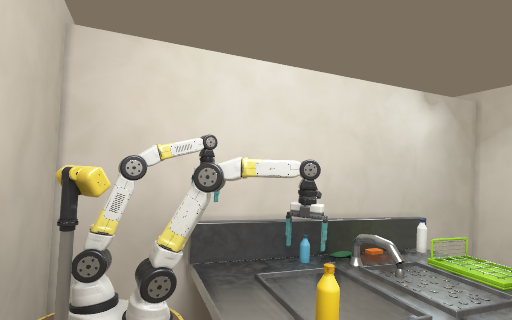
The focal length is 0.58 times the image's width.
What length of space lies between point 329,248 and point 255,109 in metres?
1.21

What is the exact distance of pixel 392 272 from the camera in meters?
1.97

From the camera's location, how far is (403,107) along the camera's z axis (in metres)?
2.77

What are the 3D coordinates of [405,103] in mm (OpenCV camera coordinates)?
(1381, -522, 2780)

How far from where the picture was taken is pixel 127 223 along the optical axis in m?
1.90

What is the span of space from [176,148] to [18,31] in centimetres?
71.4

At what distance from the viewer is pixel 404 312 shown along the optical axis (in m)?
1.42

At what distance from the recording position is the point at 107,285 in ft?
3.78

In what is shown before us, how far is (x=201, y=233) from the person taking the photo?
197.3 centimetres

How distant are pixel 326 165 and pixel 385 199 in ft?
2.28

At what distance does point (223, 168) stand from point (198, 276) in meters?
0.99

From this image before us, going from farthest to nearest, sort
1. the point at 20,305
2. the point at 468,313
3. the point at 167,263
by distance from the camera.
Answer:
the point at 468,313
the point at 20,305
the point at 167,263

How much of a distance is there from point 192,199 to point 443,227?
9.404 ft

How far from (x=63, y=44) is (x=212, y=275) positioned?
161.2 centimetres

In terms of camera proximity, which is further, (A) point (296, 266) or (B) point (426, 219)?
(B) point (426, 219)

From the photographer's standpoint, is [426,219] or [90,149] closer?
[90,149]

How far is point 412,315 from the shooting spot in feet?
4.55

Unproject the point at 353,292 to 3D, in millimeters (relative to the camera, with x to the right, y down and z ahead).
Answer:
(526, 715, 1623)

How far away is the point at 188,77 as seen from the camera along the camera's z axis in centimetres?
204.9

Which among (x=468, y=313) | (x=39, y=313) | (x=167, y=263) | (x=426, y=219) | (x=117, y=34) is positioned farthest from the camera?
(x=426, y=219)

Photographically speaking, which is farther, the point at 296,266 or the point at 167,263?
the point at 296,266

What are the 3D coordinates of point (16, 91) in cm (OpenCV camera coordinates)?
(-90.4, -25.9, 113.6)

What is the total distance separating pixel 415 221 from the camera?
267.8cm
